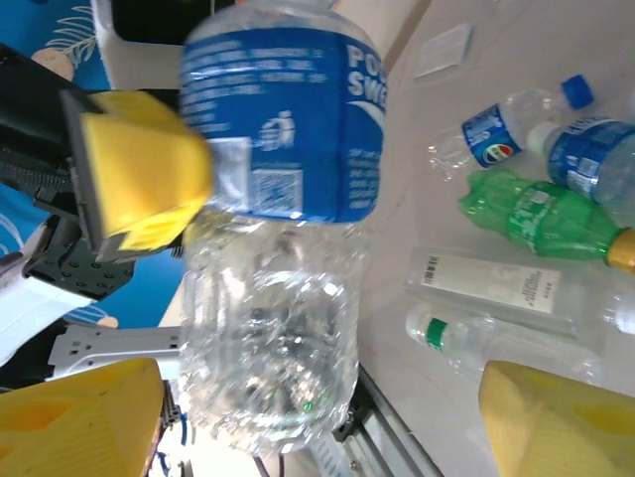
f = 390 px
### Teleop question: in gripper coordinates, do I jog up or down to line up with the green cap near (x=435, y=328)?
In the gripper's own frame, the vertical direction toward the green cap near (x=435, y=328) is down.

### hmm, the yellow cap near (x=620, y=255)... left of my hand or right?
From what I can see, right.

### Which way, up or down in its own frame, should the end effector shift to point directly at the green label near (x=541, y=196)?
It's down.

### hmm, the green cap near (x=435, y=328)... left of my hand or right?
From what I can see, right.

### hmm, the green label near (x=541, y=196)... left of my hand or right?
From what I can see, right.

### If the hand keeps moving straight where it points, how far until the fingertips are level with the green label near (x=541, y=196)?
Close to 23.4cm.

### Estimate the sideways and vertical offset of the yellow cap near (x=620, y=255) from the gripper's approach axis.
It's 21.6cm right and 6.3cm down in the gripper's frame.

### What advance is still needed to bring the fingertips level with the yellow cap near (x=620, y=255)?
Roughly 17.5cm.

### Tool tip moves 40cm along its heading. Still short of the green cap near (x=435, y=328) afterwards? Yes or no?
no

